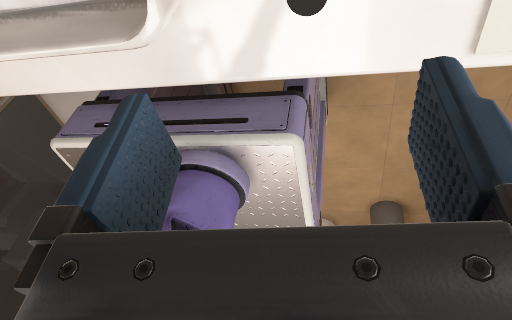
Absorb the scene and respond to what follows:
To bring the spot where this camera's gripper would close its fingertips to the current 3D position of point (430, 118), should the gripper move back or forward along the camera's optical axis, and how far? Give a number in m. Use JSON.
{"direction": "back", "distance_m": 0.030}

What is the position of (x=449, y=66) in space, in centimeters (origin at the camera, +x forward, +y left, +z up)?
(10.0, -5.7, 2.8)

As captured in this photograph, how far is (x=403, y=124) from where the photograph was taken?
177.1 centimetres

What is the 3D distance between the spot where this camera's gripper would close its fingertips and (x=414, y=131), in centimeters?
4.8

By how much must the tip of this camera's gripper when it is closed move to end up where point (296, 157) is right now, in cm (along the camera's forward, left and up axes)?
(52.6, -6.9, -1.2)

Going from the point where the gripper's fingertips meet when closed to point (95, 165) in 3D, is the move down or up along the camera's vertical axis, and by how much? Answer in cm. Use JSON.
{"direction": "down", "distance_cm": 1.8}

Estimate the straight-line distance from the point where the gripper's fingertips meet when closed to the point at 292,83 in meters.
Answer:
0.68

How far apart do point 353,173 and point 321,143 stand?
35.64 inches

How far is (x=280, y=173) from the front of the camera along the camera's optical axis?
2.301ft

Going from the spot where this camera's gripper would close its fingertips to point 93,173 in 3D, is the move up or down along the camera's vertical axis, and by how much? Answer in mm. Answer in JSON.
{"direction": "down", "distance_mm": 20}

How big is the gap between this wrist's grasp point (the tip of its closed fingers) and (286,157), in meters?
0.53

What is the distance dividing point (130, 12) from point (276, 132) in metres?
0.32

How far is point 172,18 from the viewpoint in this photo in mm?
505

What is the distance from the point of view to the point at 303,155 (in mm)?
656

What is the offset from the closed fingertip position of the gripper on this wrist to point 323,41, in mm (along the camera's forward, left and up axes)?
(364, -89, 156)

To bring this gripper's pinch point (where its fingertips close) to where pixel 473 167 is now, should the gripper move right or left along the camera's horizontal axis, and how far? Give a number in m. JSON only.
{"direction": "right", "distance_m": 0.040}

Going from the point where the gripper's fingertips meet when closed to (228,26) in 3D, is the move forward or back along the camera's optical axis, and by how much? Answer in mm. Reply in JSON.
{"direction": "forward", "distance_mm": 370}

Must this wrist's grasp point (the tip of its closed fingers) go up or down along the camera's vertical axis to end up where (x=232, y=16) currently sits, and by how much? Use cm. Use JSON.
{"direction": "up", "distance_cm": 19.0}

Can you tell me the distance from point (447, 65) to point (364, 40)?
419mm

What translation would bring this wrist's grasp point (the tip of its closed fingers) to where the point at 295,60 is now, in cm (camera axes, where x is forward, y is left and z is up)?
(39.6, -5.2, 13.8)
